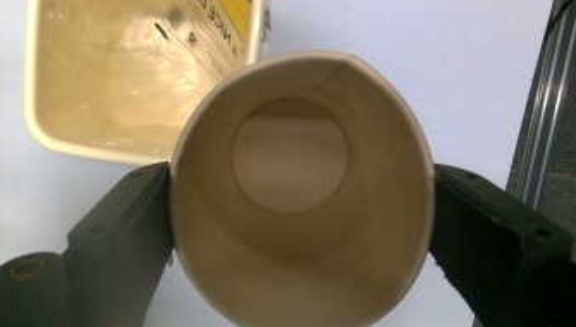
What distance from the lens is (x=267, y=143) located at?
161 millimetres

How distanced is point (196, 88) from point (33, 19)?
0.549ft

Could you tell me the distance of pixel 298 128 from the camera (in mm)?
160

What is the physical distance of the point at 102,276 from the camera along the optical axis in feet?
0.208

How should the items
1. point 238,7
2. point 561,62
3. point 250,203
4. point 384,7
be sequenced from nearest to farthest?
point 250,203, point 238,7, point 384,7, point 561,62

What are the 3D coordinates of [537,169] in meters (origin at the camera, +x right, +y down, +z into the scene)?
(0.785, 0.019, 1.227)

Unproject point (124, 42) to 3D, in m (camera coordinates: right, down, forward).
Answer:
(-0.169, -0.125, 0.374)

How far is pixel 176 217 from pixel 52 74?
24.9cm

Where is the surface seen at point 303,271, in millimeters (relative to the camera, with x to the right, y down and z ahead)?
(5, 34, 120)

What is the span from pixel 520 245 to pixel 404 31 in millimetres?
386

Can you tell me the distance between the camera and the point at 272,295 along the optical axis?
0.106 metres

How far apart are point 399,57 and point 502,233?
37.5 cm

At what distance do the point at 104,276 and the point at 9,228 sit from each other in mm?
435

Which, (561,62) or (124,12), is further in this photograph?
(561,62)

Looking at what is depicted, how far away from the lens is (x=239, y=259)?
116mm

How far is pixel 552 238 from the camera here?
67 millimetres

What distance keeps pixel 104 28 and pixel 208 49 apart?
103 mm

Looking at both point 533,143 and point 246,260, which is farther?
point 533,143

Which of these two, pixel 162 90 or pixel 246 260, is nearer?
pixel 246 260

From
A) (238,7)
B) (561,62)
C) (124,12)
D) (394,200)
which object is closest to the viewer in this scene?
(394,200)

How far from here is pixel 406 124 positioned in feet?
0.290

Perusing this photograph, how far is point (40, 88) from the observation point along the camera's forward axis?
0.833ft

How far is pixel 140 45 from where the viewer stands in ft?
1.237
